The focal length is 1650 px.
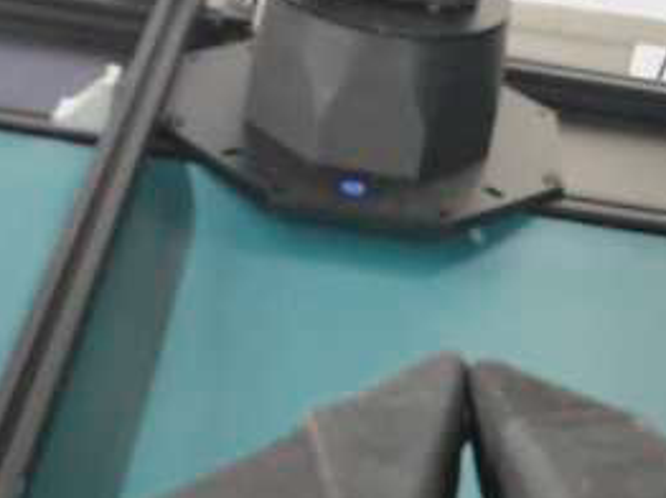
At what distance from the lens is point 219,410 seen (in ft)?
2.129

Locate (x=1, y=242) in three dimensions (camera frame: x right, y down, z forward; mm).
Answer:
(-145, -3, 735)

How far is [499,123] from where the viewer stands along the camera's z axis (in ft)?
2.951

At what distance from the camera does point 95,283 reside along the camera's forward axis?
2.201ft

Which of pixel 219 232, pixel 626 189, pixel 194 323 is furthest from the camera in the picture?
pixel 626 189

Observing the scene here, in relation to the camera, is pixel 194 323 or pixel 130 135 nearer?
pixel 194 323

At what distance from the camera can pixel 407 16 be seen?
0.802m

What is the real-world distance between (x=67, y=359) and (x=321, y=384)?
111 millimetres

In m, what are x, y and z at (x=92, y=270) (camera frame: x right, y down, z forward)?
(-0.097, 0.009, 0.673)

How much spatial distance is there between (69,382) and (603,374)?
0.229 m

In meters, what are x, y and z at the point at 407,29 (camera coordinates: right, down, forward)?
(0.036, -0.104, 0.791)

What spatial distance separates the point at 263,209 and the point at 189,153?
0.057m

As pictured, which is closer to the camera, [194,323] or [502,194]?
[194,323]

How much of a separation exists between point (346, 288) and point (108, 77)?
0.199 m

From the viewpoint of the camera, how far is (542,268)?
0.789 m

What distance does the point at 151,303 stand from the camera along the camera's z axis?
27.99 inches

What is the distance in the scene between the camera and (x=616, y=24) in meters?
1.331

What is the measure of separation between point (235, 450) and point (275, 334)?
86 mm

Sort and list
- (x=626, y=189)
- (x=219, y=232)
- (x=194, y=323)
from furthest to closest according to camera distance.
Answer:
(x=626, y=189) > (x=219, y=232) > (x=194, y=323)

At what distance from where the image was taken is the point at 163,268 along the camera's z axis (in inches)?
29.04

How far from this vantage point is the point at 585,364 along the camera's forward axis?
0.719 m

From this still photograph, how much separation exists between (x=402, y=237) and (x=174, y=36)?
18.9 cm

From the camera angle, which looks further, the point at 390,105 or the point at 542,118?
the point at 542,118
